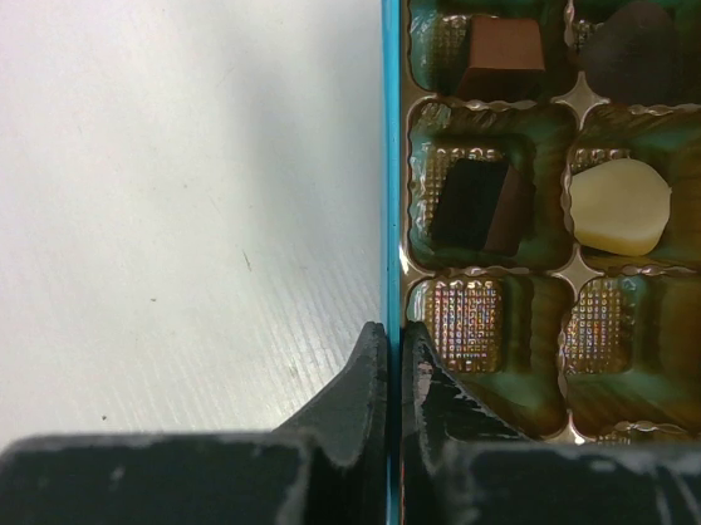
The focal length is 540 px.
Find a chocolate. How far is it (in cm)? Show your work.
Location: (484, 212)
Edges: (439, 196), (532, 214)
Apparent size = √((532 - 439)² + (214 - 196)²) = 95 px
Physical size ≈ 3.2 cm
Distance from the camera = focal length · physical size / apparent size = 540 · 3.2 / 95 = 18.2 cm
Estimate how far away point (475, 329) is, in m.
0.188
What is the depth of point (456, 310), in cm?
18.8
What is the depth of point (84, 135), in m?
0.200
